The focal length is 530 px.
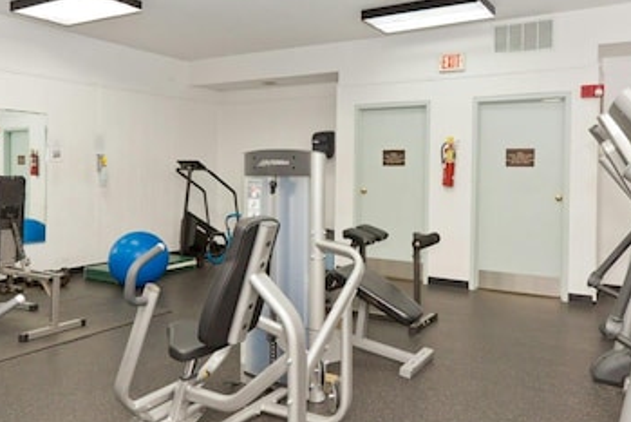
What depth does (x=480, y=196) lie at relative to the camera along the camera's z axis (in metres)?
5.80

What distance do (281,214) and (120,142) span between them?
183 inches

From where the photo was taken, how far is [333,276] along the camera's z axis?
3508 millimetres

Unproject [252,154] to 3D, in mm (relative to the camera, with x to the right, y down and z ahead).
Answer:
(-354, -326, 2994)

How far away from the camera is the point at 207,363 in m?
2.67

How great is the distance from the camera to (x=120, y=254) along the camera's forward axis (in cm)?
549

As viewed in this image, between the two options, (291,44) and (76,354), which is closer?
(76,354)

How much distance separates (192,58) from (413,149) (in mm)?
3559

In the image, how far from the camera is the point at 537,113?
537cm

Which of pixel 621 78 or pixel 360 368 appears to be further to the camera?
pixel 621 78

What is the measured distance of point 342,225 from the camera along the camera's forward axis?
6.61 metres

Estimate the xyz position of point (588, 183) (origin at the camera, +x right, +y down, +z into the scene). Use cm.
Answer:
(270, -28, 508)

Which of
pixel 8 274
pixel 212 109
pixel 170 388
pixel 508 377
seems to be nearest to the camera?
pixel 170 388

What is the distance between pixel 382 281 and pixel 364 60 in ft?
11.1

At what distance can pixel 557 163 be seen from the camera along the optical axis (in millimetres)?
5321

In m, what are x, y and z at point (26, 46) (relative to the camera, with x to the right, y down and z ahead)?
(-3.13, -1.80, 5.74)

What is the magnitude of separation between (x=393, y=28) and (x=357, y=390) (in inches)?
146

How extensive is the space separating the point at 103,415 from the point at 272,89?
18.7ft

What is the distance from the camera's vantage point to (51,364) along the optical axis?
361cm

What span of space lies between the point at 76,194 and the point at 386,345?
4382 millimetres

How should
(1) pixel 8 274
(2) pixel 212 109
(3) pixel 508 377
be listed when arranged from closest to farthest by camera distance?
1. (3) pixel 508 377
2. (1) pixel 8 274
3. (2) pixel 212 109

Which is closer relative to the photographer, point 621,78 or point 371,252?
point 621,78

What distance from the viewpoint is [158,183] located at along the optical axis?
7458 millimetres
